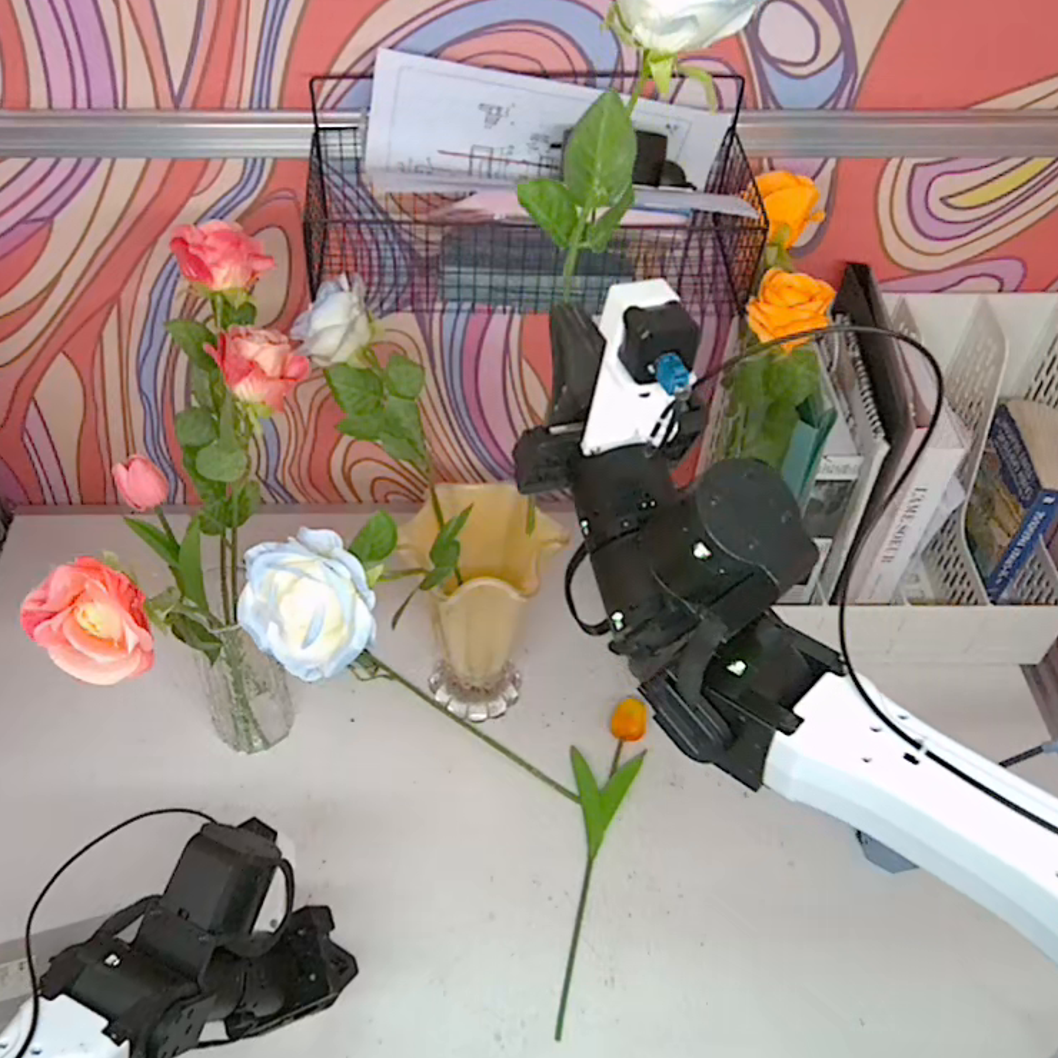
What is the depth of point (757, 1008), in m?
0.87
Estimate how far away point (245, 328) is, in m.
0.83
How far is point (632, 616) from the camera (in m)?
0.56
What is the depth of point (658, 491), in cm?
56.9
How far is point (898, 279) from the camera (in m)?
1.05
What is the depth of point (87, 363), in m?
1.12
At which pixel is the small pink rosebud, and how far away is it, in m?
(145, 486), 0.821 m
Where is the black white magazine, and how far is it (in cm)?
(872, 348), 94.1 cm
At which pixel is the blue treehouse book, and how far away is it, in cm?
(1014, 505), 102.4 cm
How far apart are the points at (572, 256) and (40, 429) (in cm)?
77.8
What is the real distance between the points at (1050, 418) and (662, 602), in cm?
71.2
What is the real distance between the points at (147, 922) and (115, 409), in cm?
67.9
